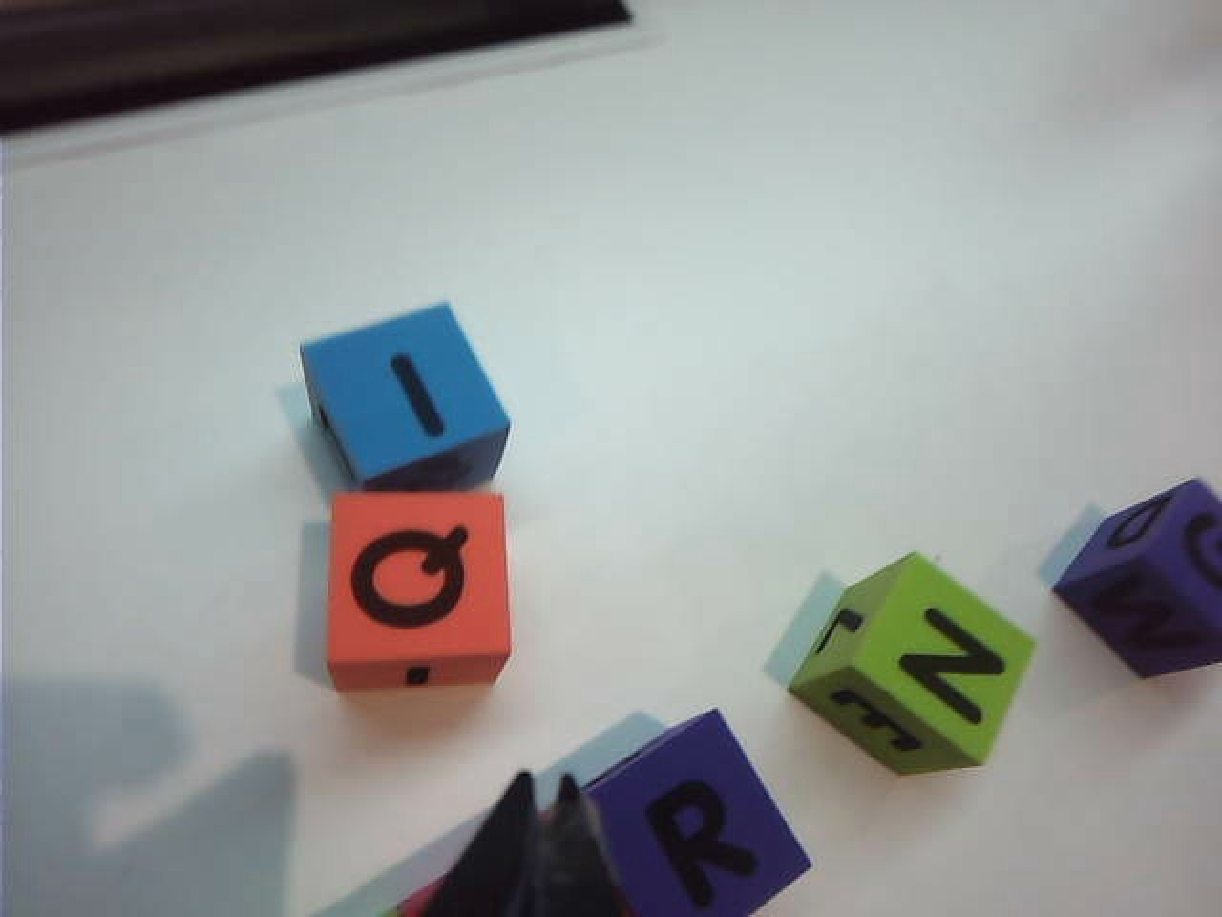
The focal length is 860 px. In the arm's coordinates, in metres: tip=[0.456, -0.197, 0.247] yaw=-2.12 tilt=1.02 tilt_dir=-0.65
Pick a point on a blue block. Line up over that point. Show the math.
Blue block: at (405, 402)
Where the gripper would land: (475, 892)
Gap right in the image ≈ -0.039 m
Gap up in the image ≈ 0.135 m
Image right, in the arm's axes = (cos(yaw), sin(yaw)) = (cos(-2.12), sin(-2.12)) = (-0.522, -0.853)
Image up, in the arm's axes = (-sin(yaw), cos(yaw)) = (0.853, -0.522)
Move = gap right × image right + gap up × image up = -0.039 × (-0.522, -0.853) + 0.135 × (0.853, -0.522) = (0.136, -0.037) m
New position = tip + move = (0.456, -0.197) + (0.136, -0.037) = (0.592, -0.234) m
Distance to move = √(0.136² + (-0.037)²) = 0.141 m
Lined up before moving (within 0.02 m)? 0.141 ≥ 0.02, so no
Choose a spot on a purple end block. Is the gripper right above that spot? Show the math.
Purple end block: at (701, 841)
Where the gripper would land: (475, 892)
Gap right in the image ≈ 0.059 m
Gap up in the image ≈ 0.013 m
Image right, in the arm's axes = (cos(yaw), sin(yaw)) = (cos(-2.12), sin(-2.12)) = (-0.522, -0.853)
Image up, in the arm's axes = (-sin(yaw), cos(yaw)) = (0.853, -0.522)
Move = gap right × image right + gap up × image up = 0.059 × (-0.522, -0.853) + 0.013 × (0.853, -0.522) = (-0.020, -0.057) m
New position = tip + move = (0.456, -0.197) + (-0.020, -0.057) = (0.436, -0.254) m
Distance to move = √((-0.020)² + (-0.057)²) = 0.060 m
Lined up (within 0.02 m)? 0.060 ≥ 0.02, so no
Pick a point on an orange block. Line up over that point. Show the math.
Orange block: at (417, 606)
Where the gripper would land: (475, 892)
Gap right in the image ≈ -0.027 m
Gap up in the image ≈ 0.070 m
Image right, in the arm's axes = (cos(yaw), sin(yaw)) = (cos(-2.12), sin(-2.12)) = (-0.522, -0.853)
Image up, in the arm's axes = (-sin(yaw), cos(yaw)) = (0.853, -0.522)
Move = gap right × image right + gap up × image up = -0.027 × (-0.522, -0.853) + 0.070 × (0.853, -0.522) = (0.074, -0.014) m
New position = tip + move = (0.456, -0.197) + (0.074, -0.014) = (0.530, -0.211) m
Distance to move = √(0.074² + (-0.014)²) = 0.075 m
Lined up before moving (within 0.02 m)? 0.075 ≥ 0.02, so no
